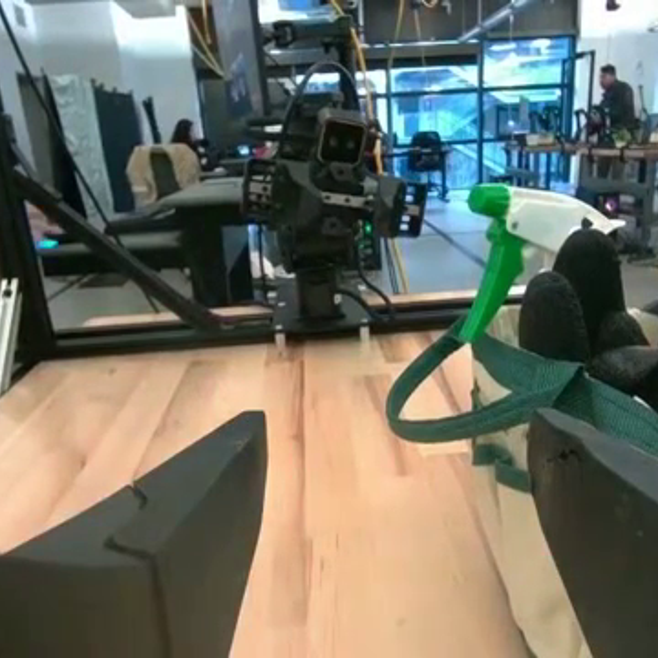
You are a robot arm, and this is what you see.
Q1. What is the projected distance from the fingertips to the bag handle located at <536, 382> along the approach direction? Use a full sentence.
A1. In the pointing direction, the distance still to close between the jaws and the bag handle located at <536, 382> is 12.9 cm.

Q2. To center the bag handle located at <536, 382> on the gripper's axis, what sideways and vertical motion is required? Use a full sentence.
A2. To line the gripper up with the bag handle located at <536, 382> in its own frame, it should move 6.8 cm right and 5.1 cm down.

